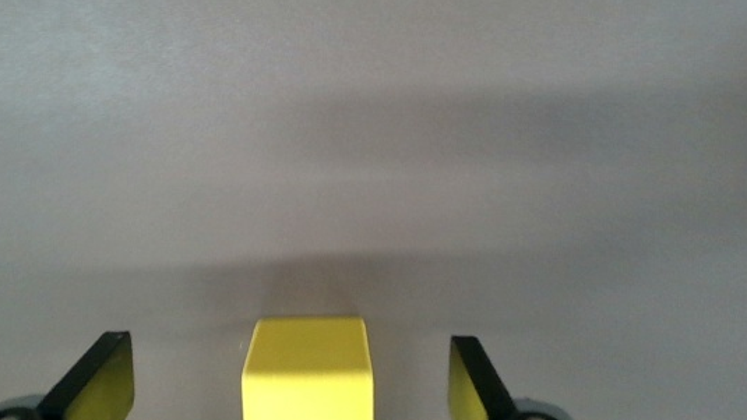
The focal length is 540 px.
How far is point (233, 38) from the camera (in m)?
0.230
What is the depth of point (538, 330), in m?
0.247
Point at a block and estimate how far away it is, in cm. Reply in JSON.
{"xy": [309, 402], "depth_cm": 19.9}
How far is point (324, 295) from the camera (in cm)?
24.5
